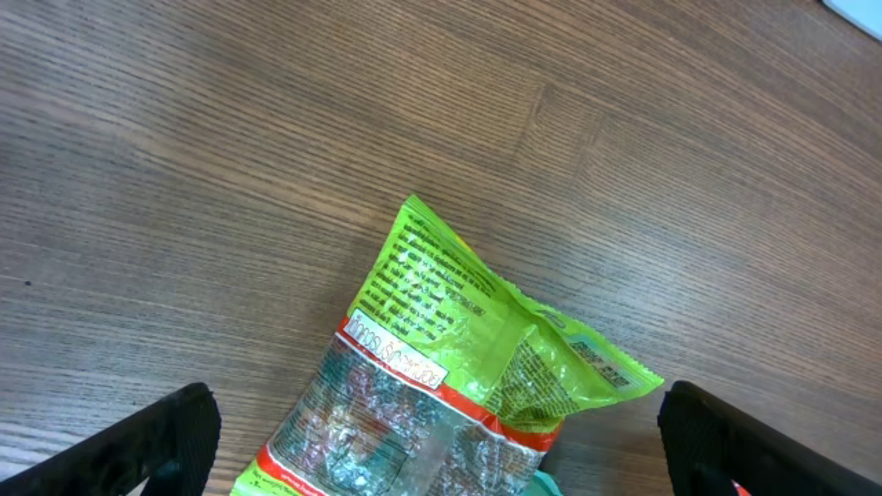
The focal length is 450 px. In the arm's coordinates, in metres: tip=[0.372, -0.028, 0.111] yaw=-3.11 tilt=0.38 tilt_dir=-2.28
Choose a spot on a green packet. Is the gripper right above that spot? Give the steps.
Green packet: at (460, 367)
Going straight down, the gripper lands at: (374, 282)
Error right in the image ≈ 0.033 m
Error up in the image ≈ -0.032 m
Image right, in the arm's axes = (cos(yaw), sin(yaw)) = (cos(-3.11), sin(-3.11)) = (-1.000, -0.032)
Image up, in the arm's axes = (-sin(yaw), cos(yaw)) = (0.032, -1.000)
Move = error right × image right + error up × image up = 0.033 × (-1.000, -0.032) + (-0.032) × (0.032, -1.000) = (-0.034, 0.031) m
Target = tip + move = (0.372, -0.028) + (-0.034, 0.031) = (0.338, 0.003) m
Length of the move = √((-0.034)² + 0.031²) = 0.046 m
Lined up (within 0.02 m)? 0.046 ≥ 0.02, so no
